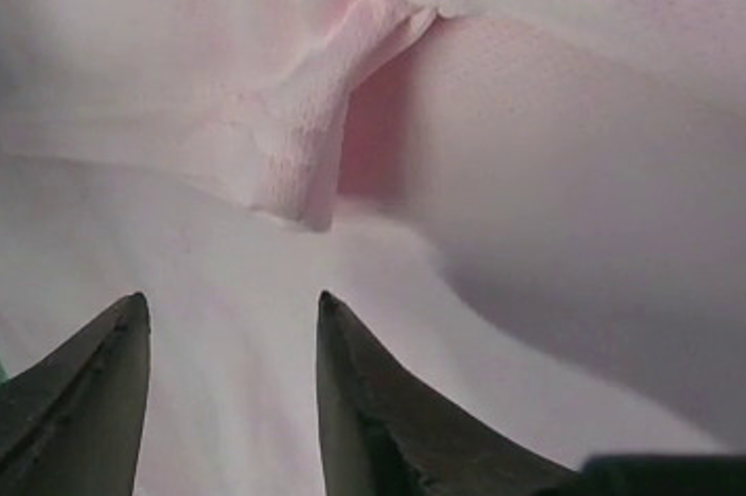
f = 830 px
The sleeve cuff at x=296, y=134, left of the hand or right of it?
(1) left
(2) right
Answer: (2)
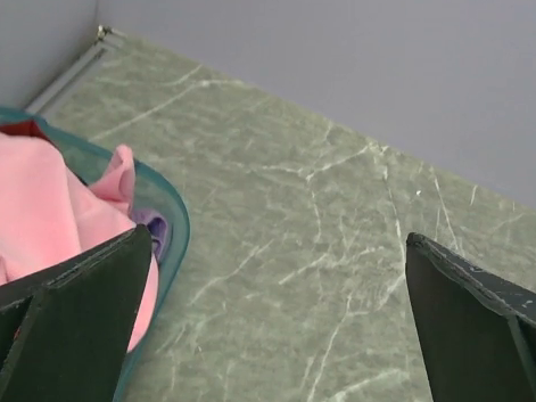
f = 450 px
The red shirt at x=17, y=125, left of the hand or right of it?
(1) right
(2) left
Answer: (2)
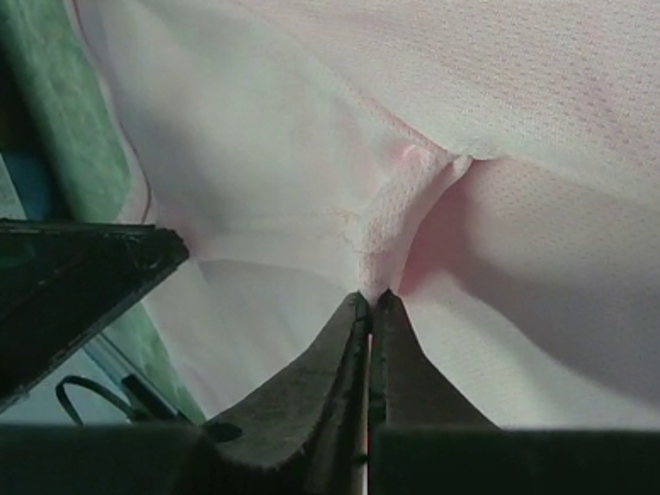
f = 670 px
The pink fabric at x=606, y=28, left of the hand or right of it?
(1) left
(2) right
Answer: (2)
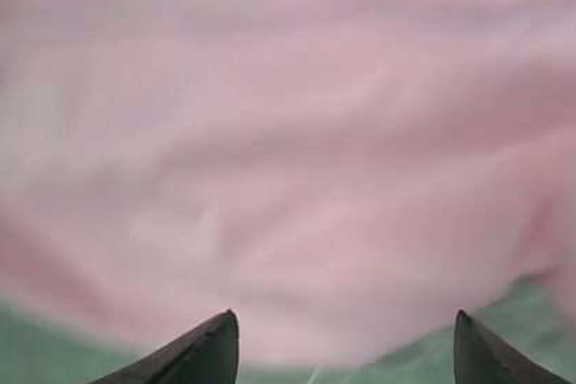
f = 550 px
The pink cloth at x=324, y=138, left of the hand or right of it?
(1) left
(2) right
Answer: (1)
